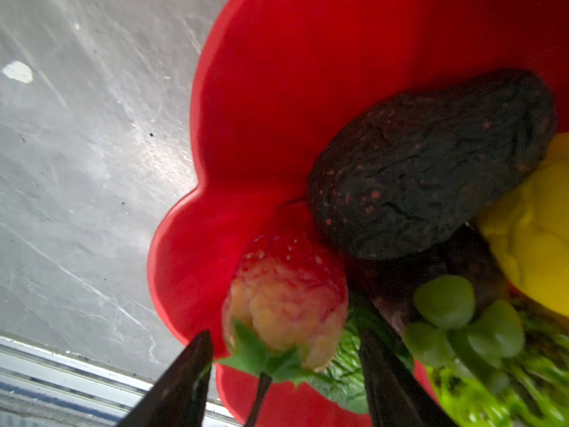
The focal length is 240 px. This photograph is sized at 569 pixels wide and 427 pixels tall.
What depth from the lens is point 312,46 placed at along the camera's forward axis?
76mm

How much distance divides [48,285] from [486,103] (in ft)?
0.84

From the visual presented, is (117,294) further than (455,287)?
Yes

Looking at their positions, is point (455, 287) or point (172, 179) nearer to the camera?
point (455, 287)

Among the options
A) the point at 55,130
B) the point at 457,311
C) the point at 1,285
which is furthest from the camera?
the point at 1,285

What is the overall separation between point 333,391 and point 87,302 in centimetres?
17.6

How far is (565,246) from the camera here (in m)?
0.08

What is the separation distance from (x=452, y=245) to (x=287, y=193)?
0.239ft

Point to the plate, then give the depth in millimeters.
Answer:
[260,111], 85 millimeters

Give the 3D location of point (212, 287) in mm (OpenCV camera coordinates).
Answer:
(-35, 34, 118)

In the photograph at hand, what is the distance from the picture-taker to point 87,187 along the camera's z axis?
5.30 inches

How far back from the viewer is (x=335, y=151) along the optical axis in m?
0.09

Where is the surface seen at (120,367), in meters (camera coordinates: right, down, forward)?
(-0.139, 0.121, 0.205)

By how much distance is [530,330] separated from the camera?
4.16 inches

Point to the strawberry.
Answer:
[285,289]

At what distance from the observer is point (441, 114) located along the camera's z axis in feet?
0.24

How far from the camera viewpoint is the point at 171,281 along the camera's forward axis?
0.10m

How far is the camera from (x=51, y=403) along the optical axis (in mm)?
222

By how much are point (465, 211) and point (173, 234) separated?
0.10 metres
